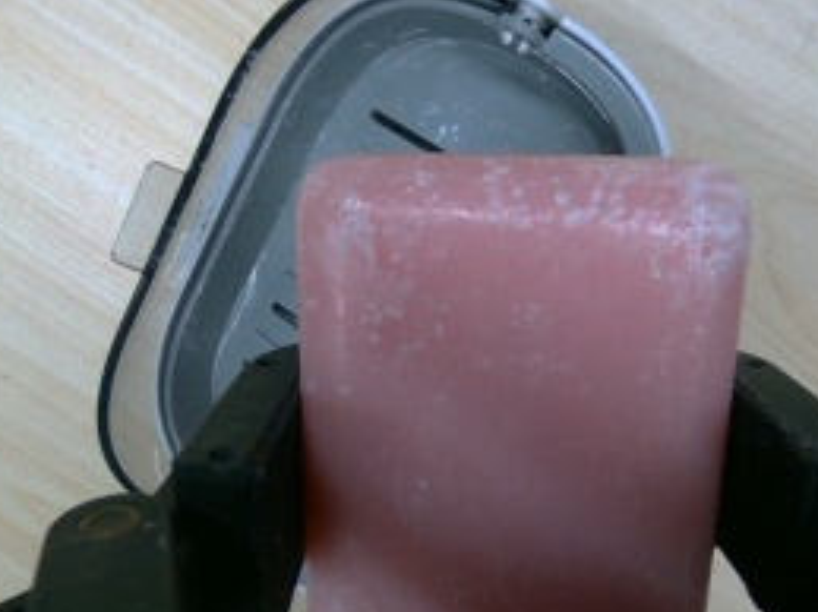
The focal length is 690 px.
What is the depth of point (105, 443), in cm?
20.4
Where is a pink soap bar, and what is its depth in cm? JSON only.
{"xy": [522, 282], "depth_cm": 7.3}
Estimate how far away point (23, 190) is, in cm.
19.0
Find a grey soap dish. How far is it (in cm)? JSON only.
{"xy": [402, 61], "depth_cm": 14.5}
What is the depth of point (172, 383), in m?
0.161
